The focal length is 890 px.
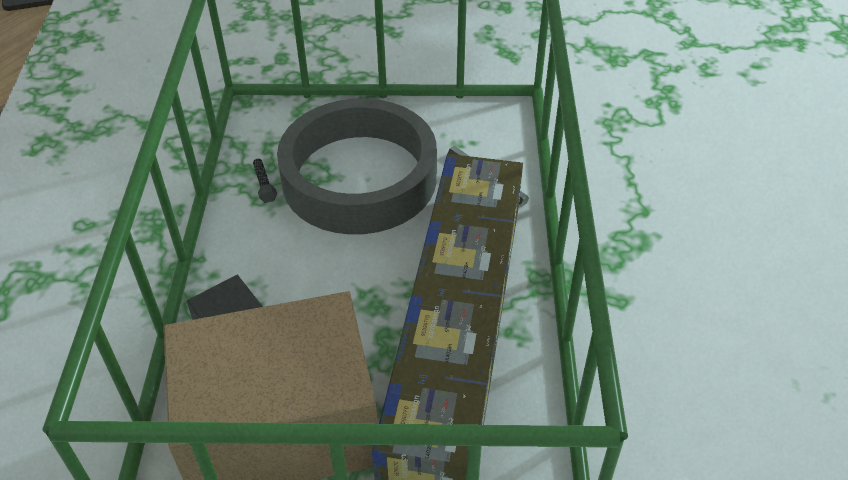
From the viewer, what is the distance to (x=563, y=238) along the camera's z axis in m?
0.464

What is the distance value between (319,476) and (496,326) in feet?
0.349

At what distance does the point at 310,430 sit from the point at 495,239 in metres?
0.171

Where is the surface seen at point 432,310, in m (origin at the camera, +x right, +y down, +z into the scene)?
(0.004, 0.034, 0.423)

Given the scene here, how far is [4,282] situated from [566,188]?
12.11 inches

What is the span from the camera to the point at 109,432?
318mm

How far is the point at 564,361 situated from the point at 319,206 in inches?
6.35

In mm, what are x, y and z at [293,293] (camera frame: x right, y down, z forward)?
(-70, 29, 478)

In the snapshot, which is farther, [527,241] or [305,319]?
[527,241]

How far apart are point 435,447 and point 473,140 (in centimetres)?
24.2

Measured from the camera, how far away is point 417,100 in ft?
1.934

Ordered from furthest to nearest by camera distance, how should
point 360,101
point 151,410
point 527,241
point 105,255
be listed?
1. point 360,101
2. point 527,241
3. point 151,410
4. point 105,255

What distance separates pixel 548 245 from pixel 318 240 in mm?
130

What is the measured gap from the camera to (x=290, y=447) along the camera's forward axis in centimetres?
37.8

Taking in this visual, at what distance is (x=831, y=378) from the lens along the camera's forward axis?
439 millimetres

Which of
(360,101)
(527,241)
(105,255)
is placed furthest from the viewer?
(360,101)

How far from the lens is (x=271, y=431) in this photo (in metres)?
0.318

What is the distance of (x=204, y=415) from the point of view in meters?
0.366

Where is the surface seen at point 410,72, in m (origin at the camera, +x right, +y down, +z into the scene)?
(-0.009, -0.115, 0.610)

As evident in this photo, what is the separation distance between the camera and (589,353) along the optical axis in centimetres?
36.7

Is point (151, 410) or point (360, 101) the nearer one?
point (151, 410)

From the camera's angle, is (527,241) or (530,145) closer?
(527,241)

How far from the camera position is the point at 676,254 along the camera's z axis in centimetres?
49.5
